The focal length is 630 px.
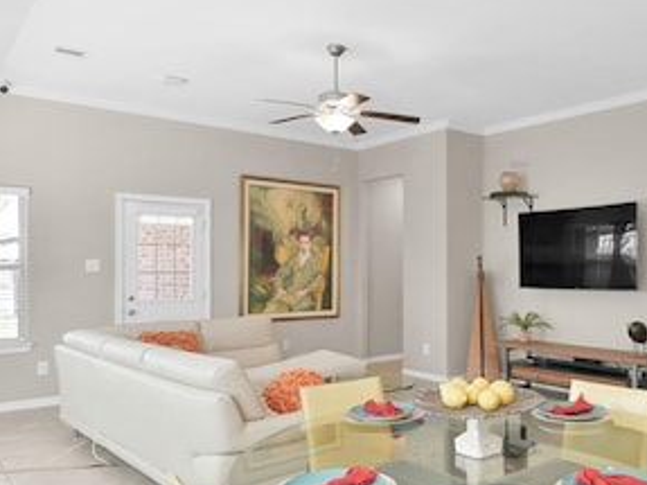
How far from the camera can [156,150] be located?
665 cm

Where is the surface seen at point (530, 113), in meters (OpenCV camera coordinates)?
(2.08, -1.29, 6.01)

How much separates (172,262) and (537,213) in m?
3.65

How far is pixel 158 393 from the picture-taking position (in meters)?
3.49

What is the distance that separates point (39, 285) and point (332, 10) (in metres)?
3.75

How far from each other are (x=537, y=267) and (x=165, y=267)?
3663 millimetres

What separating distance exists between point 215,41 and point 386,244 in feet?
14.4

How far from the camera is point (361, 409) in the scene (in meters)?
2.27

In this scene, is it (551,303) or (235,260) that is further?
(235,260)

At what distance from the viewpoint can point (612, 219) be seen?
5.20m

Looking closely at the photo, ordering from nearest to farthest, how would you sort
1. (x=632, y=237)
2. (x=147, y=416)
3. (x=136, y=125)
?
(x=147, y=416), (x=632, y=237), (x=136, y=125)

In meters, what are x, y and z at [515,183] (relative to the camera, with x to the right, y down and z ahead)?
(1.93, -0.59, 6.01)

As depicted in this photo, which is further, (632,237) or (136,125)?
(136,125)

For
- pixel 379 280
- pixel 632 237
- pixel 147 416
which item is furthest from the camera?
pixel 379 280

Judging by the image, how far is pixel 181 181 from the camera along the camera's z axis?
22.2 feet

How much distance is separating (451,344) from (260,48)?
3.46 m

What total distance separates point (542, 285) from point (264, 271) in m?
3.00

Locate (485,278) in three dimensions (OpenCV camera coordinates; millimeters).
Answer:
(1782, 394, 6579)

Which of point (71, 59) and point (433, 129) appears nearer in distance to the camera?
point (71, 59)

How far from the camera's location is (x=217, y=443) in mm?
3101

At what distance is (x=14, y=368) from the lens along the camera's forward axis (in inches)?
236

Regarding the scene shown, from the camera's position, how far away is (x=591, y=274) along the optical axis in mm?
5349

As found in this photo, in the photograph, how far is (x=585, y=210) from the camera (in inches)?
214
